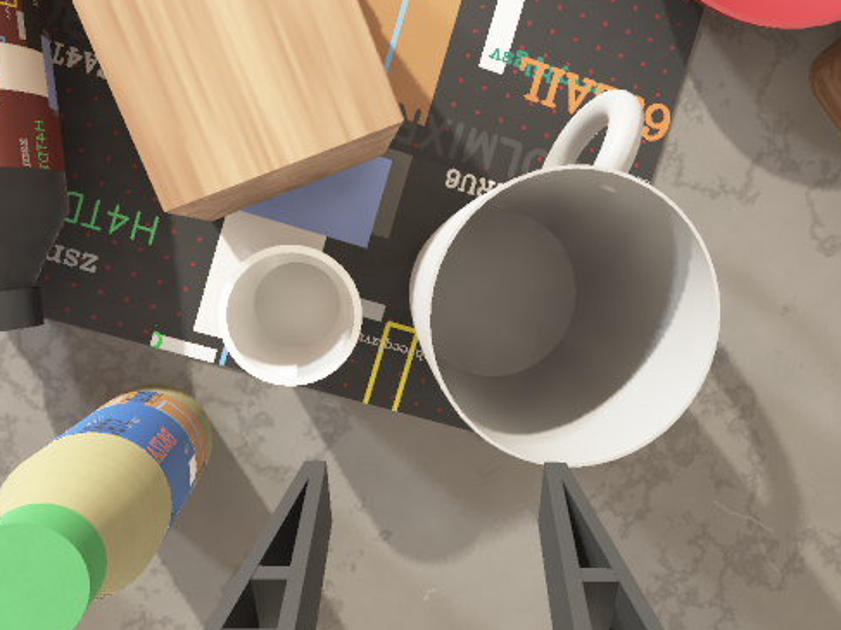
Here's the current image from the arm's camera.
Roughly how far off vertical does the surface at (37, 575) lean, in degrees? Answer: 90
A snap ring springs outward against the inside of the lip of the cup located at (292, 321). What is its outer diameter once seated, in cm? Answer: 4
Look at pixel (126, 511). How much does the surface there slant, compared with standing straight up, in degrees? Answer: 20
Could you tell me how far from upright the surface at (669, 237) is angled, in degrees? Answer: 2
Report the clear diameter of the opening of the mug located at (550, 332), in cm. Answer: 8
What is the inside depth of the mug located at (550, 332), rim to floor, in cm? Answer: 10
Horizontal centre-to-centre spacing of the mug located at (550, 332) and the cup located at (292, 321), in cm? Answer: 8
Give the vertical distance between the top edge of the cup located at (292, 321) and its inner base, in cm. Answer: 5
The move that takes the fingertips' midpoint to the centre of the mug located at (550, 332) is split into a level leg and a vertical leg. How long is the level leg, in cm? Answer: 5
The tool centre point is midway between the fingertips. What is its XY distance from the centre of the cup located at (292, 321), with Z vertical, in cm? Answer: 4
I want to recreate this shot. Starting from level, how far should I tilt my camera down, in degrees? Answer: 81
